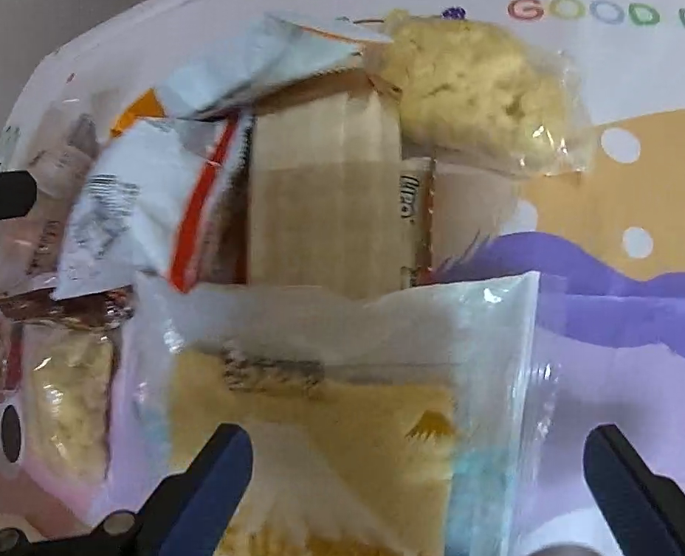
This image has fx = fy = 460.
The camera's distance to the cartoon tablecloth seen at (638, 268) comes out to 13.6 centimetres.
From the lens, point (328, 274) is about 14.7 centimetres away.
Looking through the camera, the white wrapper seen at (136, 208) is about 14.0 centimetres away.
The scene depth at the big bread bag seen at (342, 445) is 12.3 centimetres.
The camera is separated from the cracker pack seen at (328, 208) by 15.0 centimetres.
